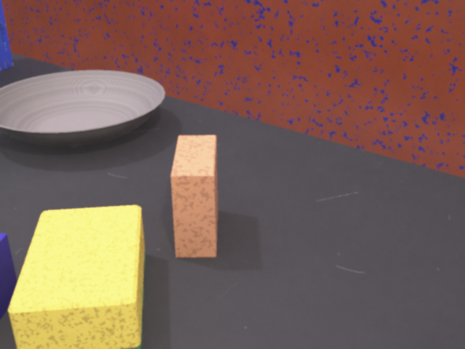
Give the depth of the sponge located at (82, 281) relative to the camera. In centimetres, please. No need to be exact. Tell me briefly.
It's roughly 33 cm from the lens.
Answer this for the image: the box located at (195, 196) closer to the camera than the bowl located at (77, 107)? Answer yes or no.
yes
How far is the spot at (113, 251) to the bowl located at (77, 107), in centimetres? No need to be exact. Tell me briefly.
That's roughly 35 cm.
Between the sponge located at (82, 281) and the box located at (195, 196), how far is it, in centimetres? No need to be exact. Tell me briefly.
I'd say 10 cm.
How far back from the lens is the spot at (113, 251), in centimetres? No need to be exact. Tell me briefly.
35 cm from the camera.
